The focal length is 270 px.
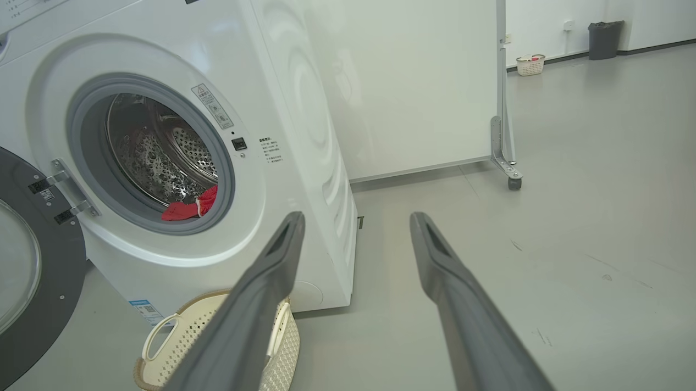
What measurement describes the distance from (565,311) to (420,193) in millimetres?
667

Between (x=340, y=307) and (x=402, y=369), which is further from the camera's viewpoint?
(x=340, y=307)

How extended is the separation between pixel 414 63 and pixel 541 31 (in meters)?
2.952

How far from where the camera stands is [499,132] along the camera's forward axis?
105.7cm

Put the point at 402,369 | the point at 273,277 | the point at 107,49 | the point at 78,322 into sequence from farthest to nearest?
the point at 78,322 > the point at 402,369 > the point at 107,49 > the point at 273,277

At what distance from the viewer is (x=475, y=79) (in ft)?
3.216

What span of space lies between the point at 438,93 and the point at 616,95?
1.439m

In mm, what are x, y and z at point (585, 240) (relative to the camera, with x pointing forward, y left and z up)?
(695, -636, -119)

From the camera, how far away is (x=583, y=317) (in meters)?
0.517

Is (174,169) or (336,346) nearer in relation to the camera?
(336,346)

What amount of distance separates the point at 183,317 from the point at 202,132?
0.437 meters

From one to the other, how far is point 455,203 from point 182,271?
0.895 m

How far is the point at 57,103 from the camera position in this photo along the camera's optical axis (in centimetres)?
47.2

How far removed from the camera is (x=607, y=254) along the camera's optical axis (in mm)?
637

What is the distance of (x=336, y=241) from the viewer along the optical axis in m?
0.637

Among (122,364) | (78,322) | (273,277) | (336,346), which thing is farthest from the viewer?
(78,322)

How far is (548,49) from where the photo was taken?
2.968 metres

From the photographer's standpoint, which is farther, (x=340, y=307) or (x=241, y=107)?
(x=340, y=307)

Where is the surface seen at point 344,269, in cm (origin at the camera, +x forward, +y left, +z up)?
(66.8, 0.8, -18.6)

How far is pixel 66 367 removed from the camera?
702 mm

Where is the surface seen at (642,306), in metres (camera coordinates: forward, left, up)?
(0.500, -0.599, -0.224)

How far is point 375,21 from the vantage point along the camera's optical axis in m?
0.914

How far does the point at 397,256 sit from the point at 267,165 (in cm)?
50.9
